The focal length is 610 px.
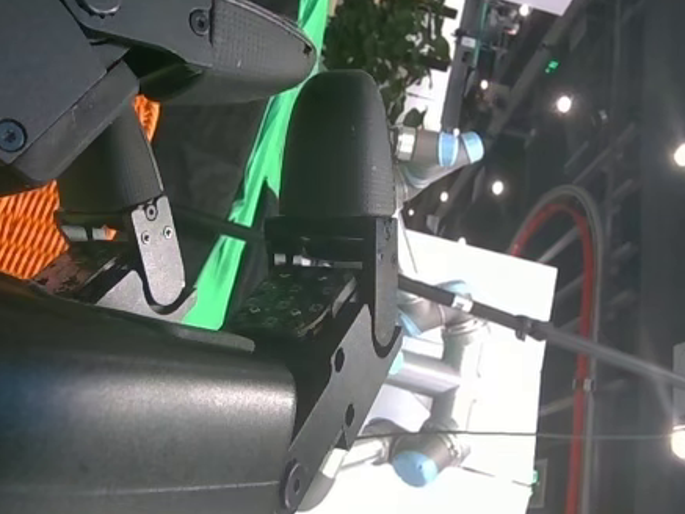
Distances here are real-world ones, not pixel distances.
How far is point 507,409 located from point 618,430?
231.7 centimetres

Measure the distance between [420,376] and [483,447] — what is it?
0.40m

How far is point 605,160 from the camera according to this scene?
15.964 ft

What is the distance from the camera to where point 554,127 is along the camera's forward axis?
5.90 m

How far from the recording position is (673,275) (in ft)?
11.99

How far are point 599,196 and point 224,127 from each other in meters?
4.52

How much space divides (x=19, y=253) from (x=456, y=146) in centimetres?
106.3

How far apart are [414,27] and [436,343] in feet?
10.81

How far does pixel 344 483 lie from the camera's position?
6.336ft

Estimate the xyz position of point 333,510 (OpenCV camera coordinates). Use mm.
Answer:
(-32, 784, 1920)

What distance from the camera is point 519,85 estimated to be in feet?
19.34

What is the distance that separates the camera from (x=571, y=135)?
227.03 inches

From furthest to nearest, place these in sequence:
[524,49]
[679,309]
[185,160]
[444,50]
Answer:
1. [524,49]
2. [444,50]
3. [679,309]
4. [185,160]

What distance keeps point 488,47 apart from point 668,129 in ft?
7.61

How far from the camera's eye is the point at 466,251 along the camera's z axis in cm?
211.9

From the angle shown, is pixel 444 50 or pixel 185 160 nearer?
pixel 185 160

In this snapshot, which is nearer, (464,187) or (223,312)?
(223,312)

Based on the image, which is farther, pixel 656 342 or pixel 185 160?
pixel 656 342

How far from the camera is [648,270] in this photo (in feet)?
12.93

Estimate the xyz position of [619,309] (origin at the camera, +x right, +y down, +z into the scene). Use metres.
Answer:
(1.937, 0.364, 4.388)

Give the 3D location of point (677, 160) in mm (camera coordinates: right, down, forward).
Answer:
(2064, -598, 3827)

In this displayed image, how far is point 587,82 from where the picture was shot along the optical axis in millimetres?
5534

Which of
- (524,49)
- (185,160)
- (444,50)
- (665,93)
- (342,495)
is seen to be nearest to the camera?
(185,160)
